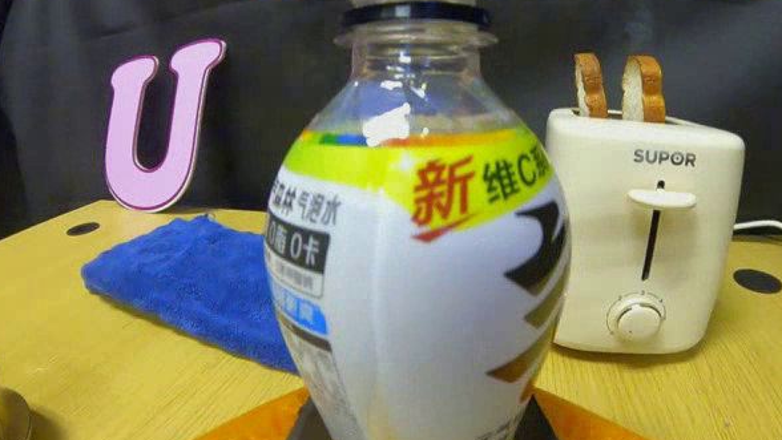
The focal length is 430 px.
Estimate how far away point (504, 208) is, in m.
0.064
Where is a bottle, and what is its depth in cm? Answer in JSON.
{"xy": [415, 225], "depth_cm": 6.1}
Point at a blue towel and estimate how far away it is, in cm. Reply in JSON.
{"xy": [185, 271], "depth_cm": 31.5}
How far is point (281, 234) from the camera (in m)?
0.070
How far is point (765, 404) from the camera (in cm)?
18.3
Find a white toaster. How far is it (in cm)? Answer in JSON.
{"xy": [652, 174], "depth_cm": 21.2}
